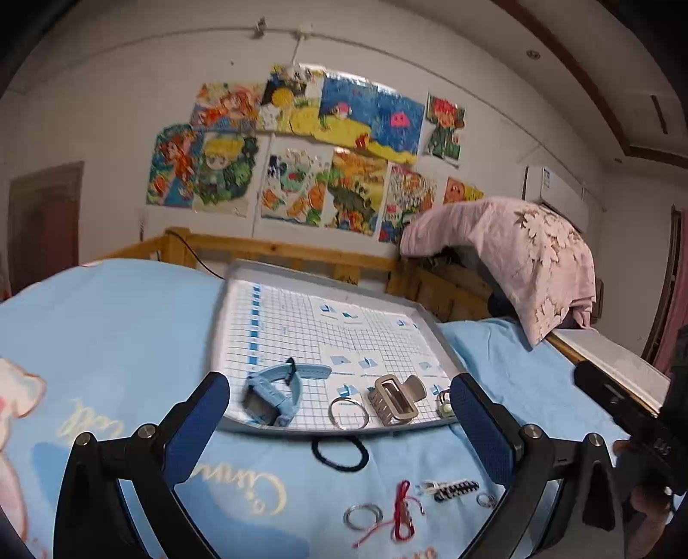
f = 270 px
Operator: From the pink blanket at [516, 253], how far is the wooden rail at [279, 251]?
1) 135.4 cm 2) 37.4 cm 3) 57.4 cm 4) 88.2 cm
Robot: 4) 88.2 cm
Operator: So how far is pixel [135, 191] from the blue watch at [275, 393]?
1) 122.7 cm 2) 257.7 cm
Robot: 1) 122.7 cm
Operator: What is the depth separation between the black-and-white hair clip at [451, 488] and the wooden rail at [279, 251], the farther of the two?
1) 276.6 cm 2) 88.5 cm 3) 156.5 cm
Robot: 2) 88.5 cm
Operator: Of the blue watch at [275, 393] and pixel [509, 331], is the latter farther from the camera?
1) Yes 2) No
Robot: 1) Yes
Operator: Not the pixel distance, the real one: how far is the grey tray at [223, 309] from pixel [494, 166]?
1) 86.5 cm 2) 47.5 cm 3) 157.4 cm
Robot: 3) 157.4 cm
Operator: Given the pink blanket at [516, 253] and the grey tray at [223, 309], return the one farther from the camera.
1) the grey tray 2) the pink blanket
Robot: 2) the pink blanket
